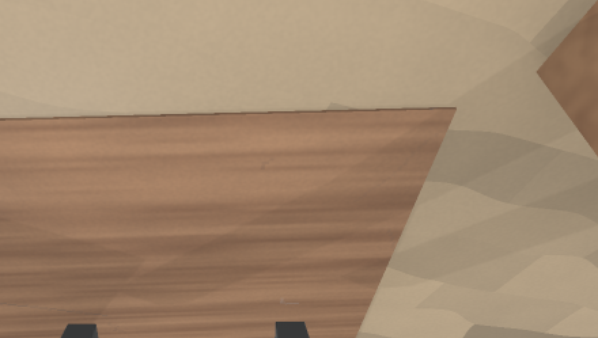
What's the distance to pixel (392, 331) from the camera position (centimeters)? 14.0 cm
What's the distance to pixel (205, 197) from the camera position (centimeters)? 9.0 cm
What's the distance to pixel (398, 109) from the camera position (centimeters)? 8.3 cm
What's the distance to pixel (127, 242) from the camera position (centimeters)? 9.7 cm
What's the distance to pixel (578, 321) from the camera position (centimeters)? 14.7 cm
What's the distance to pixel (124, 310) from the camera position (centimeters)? 11.5 cm
